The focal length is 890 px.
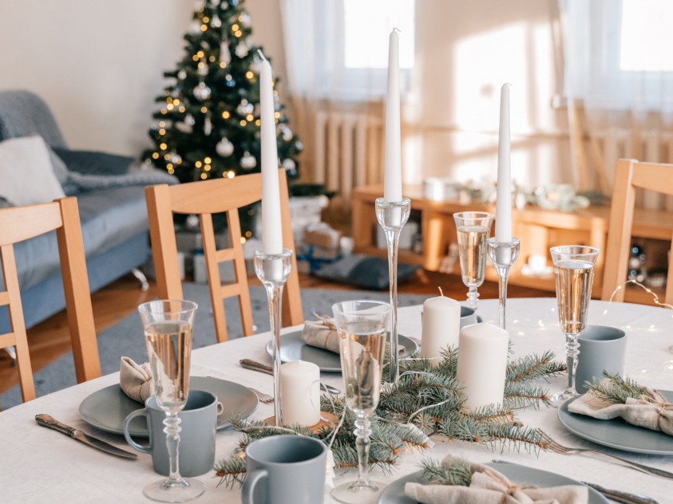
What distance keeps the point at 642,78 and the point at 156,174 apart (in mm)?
2334

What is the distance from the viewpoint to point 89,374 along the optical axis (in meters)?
1.57

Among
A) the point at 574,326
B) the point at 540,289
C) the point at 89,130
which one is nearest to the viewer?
the point at 574,326

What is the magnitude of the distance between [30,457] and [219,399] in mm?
272

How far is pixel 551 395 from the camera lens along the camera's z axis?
1.28 metres

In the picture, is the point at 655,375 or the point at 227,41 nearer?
the point at 655,375

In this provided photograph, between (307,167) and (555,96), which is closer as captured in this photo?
(555,96)

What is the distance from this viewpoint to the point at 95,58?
16.7 ft

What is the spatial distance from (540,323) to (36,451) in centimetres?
94

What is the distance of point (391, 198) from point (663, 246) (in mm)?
3068

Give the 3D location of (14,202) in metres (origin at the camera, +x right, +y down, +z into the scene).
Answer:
(-1.38, -0.21, 3.78)

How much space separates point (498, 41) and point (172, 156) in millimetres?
1776

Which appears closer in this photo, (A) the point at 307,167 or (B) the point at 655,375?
(B) the point at 655,375

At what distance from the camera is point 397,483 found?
956 mm

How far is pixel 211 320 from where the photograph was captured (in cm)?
376

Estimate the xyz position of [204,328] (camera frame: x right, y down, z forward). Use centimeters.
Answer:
(-55, 32, 368)

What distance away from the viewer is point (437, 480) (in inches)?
37.0

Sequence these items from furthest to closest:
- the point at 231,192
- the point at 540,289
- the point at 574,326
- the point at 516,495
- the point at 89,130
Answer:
1. the point at 89,130
2. the point at 540,289
3. the point at 231,192
4. the point at 574,326
5. the point at 516,495

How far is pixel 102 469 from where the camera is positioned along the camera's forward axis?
1.05m

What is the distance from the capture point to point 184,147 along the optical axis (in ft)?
15.5

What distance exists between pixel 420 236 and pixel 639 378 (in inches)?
134

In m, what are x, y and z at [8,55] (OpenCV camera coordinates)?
(-1.70, -1.02, 4.58)

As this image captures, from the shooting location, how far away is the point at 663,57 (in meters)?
3.99
